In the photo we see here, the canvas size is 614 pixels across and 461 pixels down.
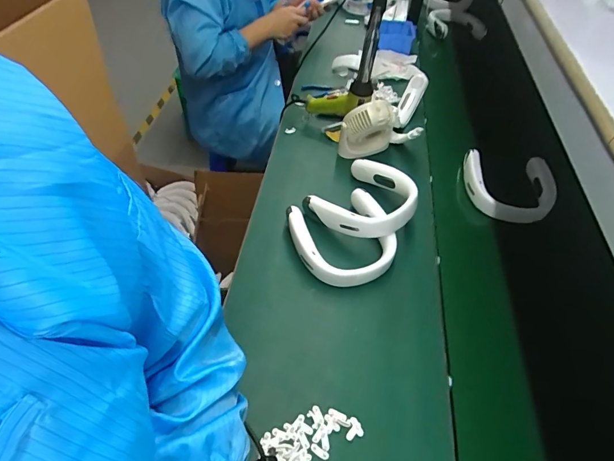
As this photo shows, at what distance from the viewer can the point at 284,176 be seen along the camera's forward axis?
3.125 feet

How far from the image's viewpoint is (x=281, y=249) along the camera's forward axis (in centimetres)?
81.2

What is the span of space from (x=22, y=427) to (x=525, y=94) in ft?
4.101

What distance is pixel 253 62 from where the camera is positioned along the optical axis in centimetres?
115.0

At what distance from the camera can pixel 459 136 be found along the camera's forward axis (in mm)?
1372

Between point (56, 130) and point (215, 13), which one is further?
point (215, 13)

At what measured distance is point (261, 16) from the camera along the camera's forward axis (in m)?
1.081

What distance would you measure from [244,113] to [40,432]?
1.211 meters

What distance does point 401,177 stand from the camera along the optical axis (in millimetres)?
826

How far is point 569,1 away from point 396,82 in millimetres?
613

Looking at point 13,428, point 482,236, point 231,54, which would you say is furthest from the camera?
point 231,54

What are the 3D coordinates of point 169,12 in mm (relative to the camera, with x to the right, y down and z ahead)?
(-328, -522, 970)

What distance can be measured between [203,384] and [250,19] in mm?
975

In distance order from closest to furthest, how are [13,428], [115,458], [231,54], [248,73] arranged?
[13,428], [115,458], [231,54], [248,73]

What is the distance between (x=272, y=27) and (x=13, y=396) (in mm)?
1098

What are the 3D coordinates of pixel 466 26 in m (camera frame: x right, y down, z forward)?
(0.478, -0.609, 1.172)

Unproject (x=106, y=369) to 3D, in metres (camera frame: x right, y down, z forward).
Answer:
(-0.105, 0.073, 0.213)

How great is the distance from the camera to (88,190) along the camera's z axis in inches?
8.31

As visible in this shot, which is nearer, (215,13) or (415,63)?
(215,13)

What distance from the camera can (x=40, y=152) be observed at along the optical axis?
19.0 cm

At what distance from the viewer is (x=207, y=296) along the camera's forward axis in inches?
14.59

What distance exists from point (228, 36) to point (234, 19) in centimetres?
4.3
